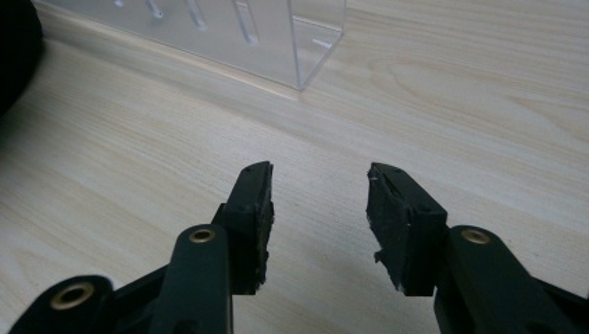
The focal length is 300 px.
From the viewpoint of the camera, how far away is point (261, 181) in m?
0.088

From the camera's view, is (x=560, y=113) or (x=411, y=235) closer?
(x=411, y=235)

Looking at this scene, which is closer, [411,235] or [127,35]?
[411,235]

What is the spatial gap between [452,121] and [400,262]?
127mm

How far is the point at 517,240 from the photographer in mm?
137

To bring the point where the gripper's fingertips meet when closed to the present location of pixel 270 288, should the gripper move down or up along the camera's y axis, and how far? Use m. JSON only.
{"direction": "down", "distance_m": 0.049}

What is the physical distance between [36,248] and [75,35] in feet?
0.619

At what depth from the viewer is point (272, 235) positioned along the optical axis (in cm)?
15.0

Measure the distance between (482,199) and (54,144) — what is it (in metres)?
0.256

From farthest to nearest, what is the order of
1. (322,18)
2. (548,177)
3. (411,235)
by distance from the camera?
(322,18)
(548,177)
(411,235)

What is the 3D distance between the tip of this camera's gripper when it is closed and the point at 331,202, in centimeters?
4.7

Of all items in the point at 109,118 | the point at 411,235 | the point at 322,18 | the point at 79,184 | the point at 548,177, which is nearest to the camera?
the point at 411,235

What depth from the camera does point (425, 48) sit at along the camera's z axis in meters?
0.206

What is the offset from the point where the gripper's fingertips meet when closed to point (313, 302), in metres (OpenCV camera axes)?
(0.000, 0.053, 0.021)

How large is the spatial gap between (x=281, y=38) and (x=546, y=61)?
168 millimetres

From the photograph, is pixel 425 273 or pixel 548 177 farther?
pixel 548 177

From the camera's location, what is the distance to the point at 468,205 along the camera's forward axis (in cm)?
14.8

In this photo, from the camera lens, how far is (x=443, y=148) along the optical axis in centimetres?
16.5

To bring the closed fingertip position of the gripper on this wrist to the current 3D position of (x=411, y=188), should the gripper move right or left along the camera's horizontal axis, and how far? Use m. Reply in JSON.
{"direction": "right", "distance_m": 0.023}

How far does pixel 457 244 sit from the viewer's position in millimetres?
65

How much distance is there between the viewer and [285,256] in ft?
0.474

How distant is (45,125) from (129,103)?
0.194ft

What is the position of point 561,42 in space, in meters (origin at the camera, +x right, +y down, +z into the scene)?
(0.175, -0.081, 0.197)

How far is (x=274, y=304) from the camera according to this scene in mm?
134

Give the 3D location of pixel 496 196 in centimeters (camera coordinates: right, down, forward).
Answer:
(10.0, 1.5, 14.9)

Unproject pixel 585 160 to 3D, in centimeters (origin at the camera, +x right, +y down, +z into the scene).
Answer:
(14.9, -0.3, 15.3)

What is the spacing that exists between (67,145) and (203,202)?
108 mm
